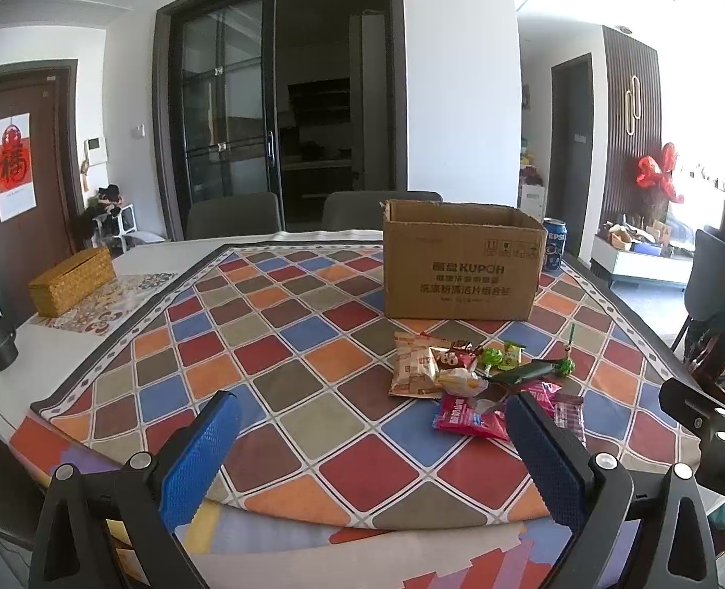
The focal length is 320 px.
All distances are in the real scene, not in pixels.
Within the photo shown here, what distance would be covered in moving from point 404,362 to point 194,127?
2039 millimetres

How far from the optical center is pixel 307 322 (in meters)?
0.482

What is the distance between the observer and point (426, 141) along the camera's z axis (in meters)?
1.440

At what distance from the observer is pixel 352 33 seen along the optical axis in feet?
4.586

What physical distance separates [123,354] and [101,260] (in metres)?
0.475

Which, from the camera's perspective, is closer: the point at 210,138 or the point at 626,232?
the point at 210,138

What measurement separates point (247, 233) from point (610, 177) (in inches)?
106.34

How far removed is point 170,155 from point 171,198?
283 mm

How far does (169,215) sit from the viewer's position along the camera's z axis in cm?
177.4

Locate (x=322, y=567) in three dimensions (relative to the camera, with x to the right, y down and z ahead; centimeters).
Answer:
(-3.1, 19.7, 16.8)

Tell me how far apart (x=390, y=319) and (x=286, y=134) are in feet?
12.179

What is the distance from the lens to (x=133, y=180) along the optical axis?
1660 mm

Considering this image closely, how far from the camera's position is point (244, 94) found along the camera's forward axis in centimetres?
151.7

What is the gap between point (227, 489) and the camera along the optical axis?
0.737 ft

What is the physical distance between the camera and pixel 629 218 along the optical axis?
1954 mm

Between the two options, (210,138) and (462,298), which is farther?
(210,138)

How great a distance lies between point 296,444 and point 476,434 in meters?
0.172

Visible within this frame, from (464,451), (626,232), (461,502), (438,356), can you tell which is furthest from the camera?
(626,232)

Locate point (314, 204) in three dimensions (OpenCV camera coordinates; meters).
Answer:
(-0.551, -1.031, 3.569)

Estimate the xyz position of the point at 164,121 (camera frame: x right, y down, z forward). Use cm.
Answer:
(-126.6, -110.3, 153.2)

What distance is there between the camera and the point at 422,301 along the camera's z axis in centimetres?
45.7

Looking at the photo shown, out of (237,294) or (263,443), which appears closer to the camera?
(263,443)

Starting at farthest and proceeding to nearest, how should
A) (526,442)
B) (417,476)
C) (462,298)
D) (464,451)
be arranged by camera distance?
(462,298) → (464,451) → (417,476) → (526,442)
